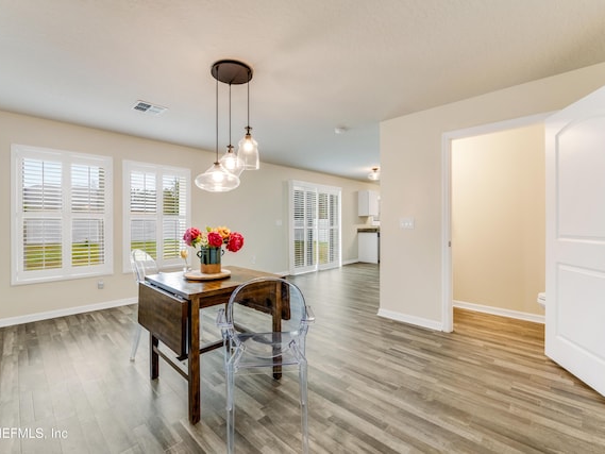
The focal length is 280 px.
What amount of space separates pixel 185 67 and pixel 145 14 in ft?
1.82

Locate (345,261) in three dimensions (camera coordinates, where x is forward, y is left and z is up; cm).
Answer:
(759, -112, -91)

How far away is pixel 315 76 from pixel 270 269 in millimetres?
4204

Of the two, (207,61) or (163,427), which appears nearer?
(163,427)

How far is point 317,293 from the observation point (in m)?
4.53

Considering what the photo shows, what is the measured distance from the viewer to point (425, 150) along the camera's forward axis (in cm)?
315

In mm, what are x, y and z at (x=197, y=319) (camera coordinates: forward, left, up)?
(1618, 620, -542)

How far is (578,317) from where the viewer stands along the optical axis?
2.11 metres

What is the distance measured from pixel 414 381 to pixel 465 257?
2.40m

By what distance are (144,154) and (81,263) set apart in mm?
1690

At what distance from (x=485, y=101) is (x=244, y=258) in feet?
13.9

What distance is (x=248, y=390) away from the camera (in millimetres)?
1929

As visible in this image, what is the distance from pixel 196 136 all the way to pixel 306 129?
1.58 metres

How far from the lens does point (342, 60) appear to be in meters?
2.13

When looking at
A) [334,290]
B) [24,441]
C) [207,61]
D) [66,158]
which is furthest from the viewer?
[334,290]

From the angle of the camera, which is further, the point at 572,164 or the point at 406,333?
the point at 406,333

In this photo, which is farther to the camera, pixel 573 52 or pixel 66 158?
pixel 66 158

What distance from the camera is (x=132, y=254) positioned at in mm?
2415

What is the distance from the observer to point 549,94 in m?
2.48

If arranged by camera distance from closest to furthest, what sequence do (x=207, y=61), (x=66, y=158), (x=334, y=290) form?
(x=207, y=61)
(x=66, y=158)
(x=334, y=290)

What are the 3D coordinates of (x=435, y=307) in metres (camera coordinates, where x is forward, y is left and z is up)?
(3.07, -1.41, -0.86)

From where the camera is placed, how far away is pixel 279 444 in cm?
145

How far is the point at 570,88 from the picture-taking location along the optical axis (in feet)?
7.86
